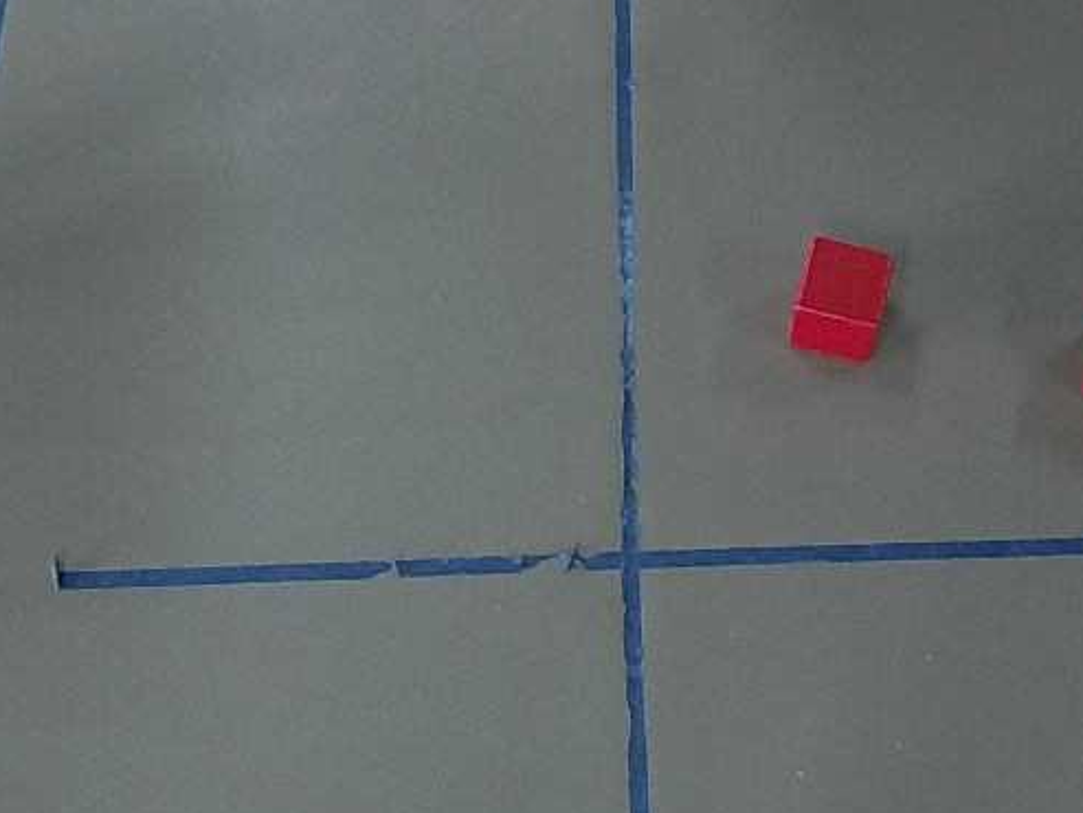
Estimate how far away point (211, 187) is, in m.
0.917
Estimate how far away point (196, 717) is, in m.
0.788
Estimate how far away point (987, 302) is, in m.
0.912
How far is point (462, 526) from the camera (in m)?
0.838
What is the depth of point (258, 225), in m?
0.915
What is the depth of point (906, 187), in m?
0.940
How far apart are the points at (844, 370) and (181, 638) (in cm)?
39.5
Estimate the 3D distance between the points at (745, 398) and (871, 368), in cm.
7.6
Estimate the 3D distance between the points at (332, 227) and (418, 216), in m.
0.052
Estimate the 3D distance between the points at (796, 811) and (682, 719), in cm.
7.6
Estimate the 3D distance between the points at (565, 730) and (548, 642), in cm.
4.9
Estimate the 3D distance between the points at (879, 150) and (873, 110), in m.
0.029
